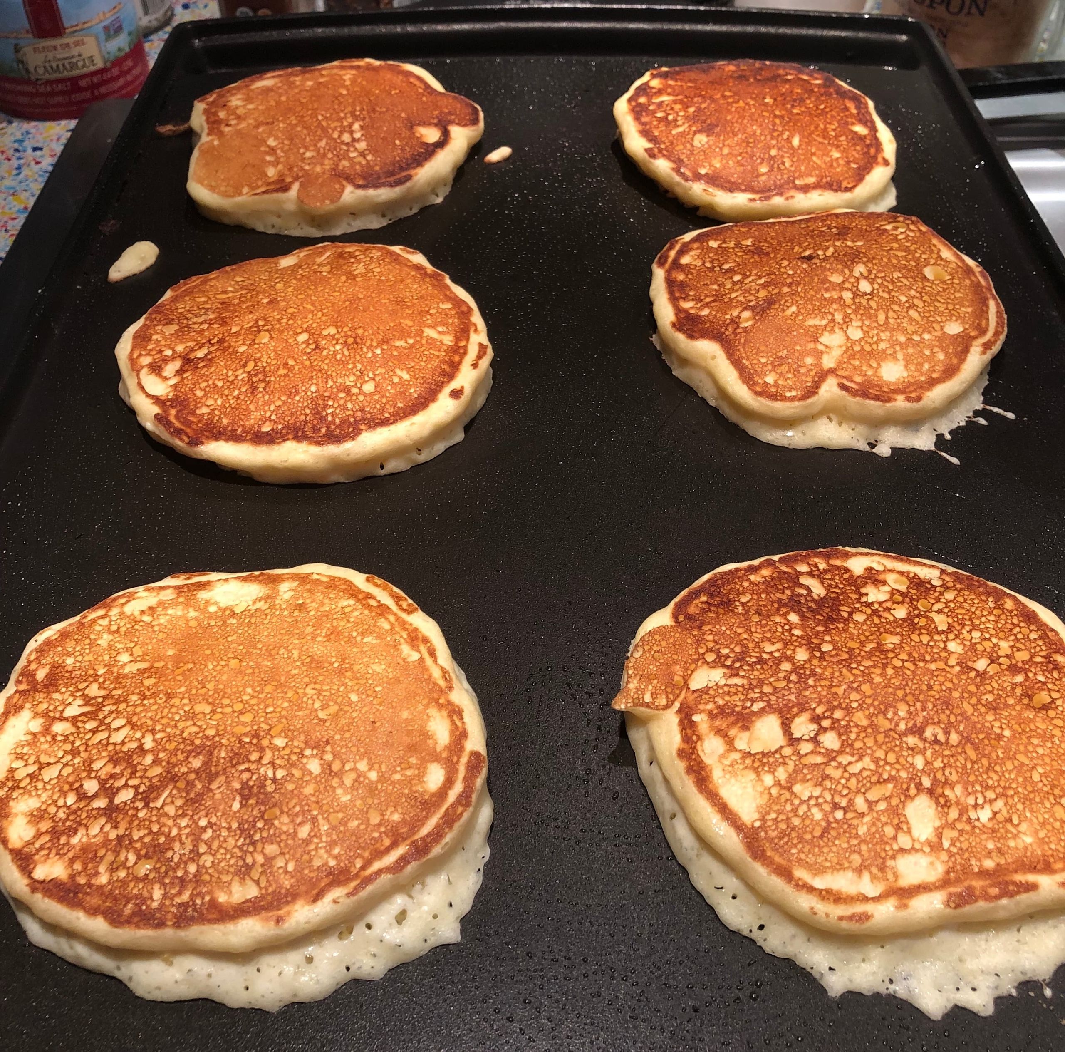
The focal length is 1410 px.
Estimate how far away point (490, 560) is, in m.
0.401
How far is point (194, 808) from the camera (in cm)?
34.3
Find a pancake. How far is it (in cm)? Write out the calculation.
Pixel: (310, 365)
Opposite edges: (122, 375), (489, 356)
Apparent size = √((489 - 122)² + (375 - 356)²) = 367 px
Physical size ≈ 11.0 cm
Distance = focal length · physical size / apparent size = 1410 · 11.0 / 367 = 42.3 cm
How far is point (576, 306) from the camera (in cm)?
45.8
